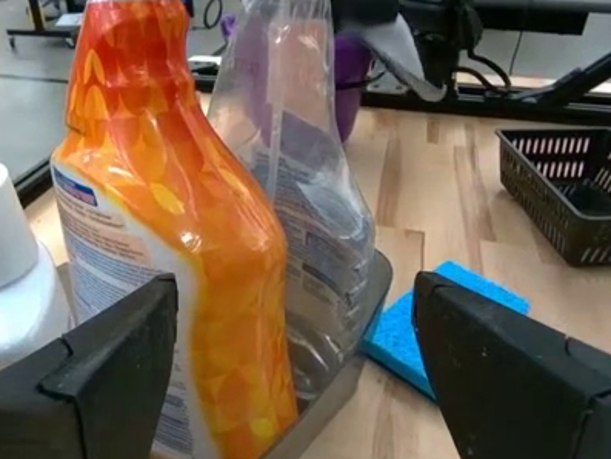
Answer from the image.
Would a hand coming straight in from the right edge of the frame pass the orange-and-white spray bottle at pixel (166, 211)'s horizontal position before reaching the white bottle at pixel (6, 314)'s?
Yes

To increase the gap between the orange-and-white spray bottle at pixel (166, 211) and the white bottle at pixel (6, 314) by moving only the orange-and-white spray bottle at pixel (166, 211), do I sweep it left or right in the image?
Right

